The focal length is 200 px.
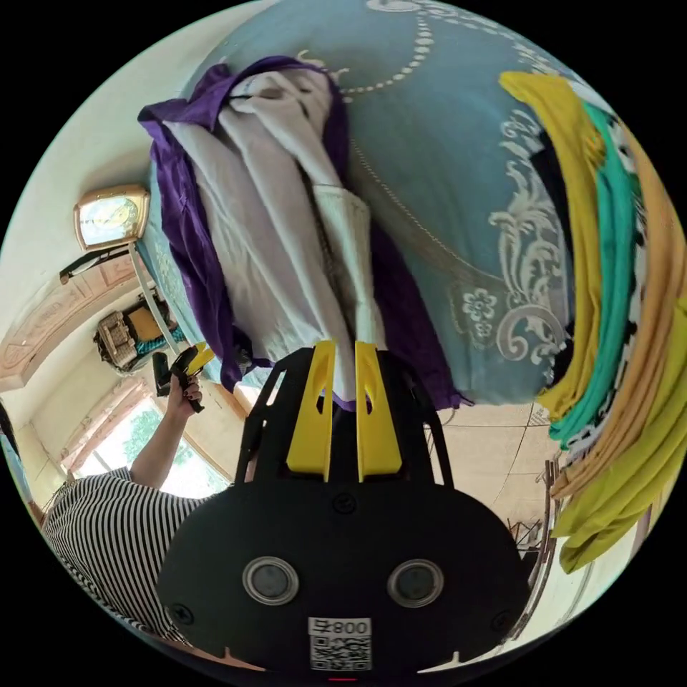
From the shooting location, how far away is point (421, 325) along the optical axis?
0.205m

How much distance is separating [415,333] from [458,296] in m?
0.061

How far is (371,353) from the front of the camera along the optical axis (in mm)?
109

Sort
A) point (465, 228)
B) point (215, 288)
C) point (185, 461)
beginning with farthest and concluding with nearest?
point (185, 461) → point (215, 288) → point (465, 228)

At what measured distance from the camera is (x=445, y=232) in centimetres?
14.6

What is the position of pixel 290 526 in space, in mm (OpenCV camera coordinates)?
(-14, 44, 38)

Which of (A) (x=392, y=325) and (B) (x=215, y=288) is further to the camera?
(B) (x=215, y=288)

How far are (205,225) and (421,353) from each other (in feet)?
1.436

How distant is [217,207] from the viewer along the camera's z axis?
10.00 inches

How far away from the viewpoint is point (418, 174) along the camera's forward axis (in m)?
0.128

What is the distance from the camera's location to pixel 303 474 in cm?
5.9

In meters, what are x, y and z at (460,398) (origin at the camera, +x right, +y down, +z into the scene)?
(0.142, 0.060, 0.226)

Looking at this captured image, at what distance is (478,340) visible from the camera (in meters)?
0.181

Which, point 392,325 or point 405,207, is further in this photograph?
point 392,325

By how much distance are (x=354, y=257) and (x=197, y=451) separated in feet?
9.282

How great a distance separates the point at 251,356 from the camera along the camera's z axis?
1.324 feet

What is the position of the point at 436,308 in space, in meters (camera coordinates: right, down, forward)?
(0.089, -0.042, 0.187)

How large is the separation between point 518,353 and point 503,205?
142 mm

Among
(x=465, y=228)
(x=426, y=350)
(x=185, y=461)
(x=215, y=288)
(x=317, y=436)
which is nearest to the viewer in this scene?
(x=317, y=436)

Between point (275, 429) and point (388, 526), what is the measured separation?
0.165 ft

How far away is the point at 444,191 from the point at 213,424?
2.856 meters

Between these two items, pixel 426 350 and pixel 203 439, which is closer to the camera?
pixel 426 350

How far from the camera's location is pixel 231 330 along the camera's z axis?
366 millimetres
